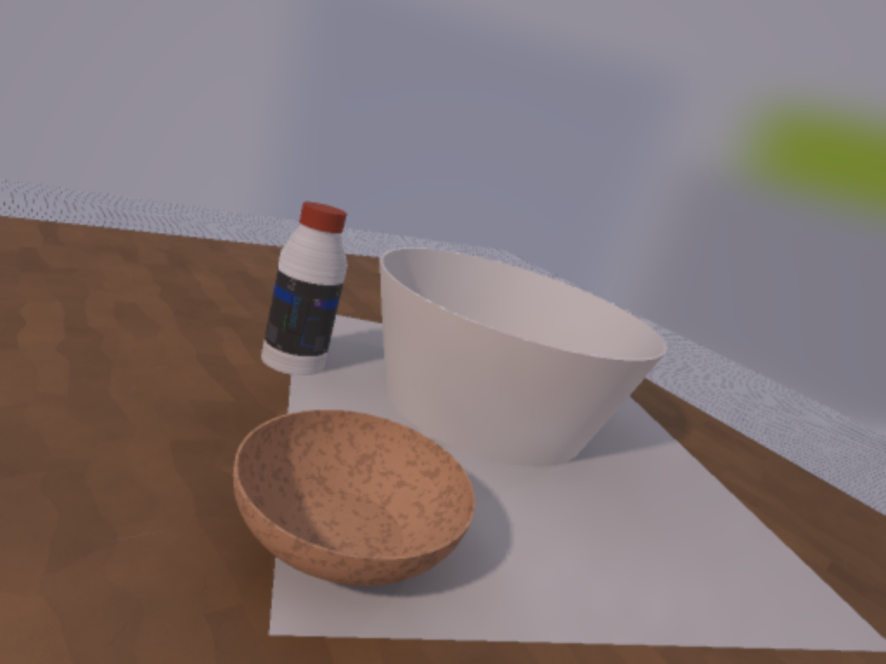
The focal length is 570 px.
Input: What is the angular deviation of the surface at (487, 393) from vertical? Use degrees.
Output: 16
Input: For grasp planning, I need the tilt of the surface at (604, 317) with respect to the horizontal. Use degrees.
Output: 75
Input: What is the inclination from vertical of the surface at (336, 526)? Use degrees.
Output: 90
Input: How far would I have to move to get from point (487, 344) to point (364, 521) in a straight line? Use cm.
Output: 11.5
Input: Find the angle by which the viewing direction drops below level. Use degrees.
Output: 18
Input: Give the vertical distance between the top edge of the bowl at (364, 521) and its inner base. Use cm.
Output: 3.3
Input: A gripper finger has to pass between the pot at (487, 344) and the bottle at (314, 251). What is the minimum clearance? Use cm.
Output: 2.3
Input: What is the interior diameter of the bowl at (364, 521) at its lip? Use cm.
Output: 10.6
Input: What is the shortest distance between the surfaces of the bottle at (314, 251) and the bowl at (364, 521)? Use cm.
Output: 10.7
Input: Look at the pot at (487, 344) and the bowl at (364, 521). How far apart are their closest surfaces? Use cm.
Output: 5.0
